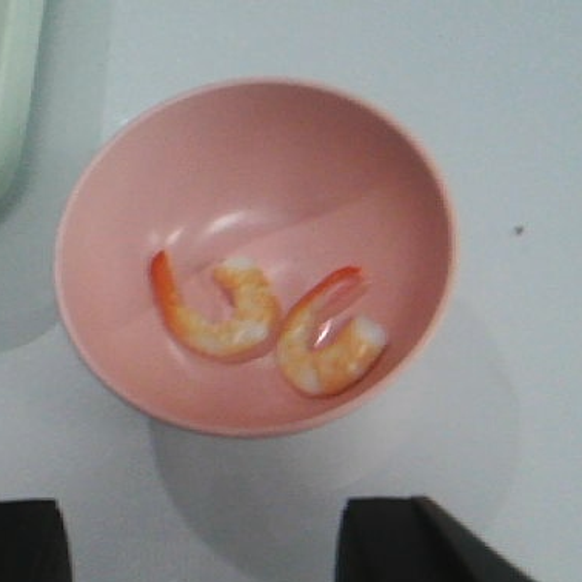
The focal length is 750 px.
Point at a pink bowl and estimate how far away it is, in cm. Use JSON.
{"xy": [284, 173], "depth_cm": 30.3}
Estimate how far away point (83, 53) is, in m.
0.375
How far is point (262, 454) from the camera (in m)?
0.288
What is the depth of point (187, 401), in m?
0.277
